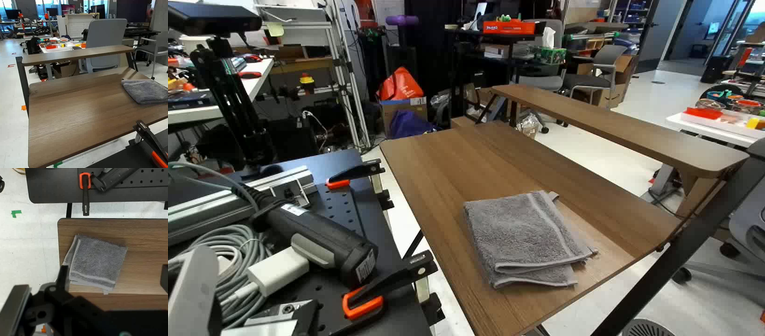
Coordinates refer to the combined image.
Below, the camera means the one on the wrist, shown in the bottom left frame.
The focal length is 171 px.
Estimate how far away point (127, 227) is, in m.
0.54
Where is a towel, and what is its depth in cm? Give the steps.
Location: (98, 259)
Opposite edges: (66, 255), (120, 272)
Size in the image = sqrt((120 - 66)^2 + (272 - 255)^2) = 57 px
Real size ≈ 18.8 cm
Distance = focal length * real size / size in the image = 171 * 18.8 / 57 = 56.4 cm
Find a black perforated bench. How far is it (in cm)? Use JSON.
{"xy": [54, 189], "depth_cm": 48.2}
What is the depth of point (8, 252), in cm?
139.7
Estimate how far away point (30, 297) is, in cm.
10.7
